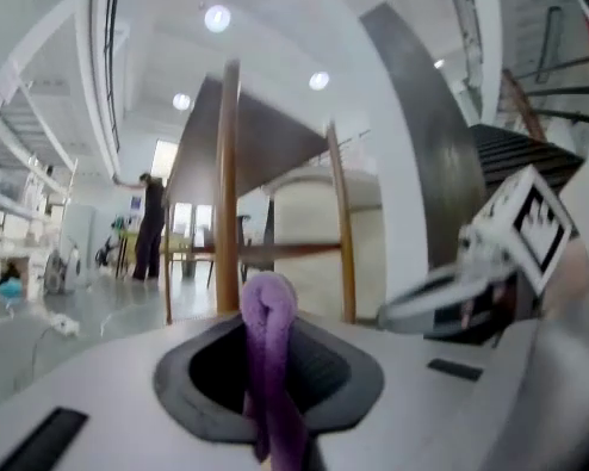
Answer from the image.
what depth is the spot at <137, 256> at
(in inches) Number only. 68.1
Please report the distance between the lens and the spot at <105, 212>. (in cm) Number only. 303.1
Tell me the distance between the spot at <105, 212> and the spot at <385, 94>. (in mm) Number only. 5689
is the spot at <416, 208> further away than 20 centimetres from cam Yes.
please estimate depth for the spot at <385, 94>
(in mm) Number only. 411
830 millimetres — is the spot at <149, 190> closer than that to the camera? No.
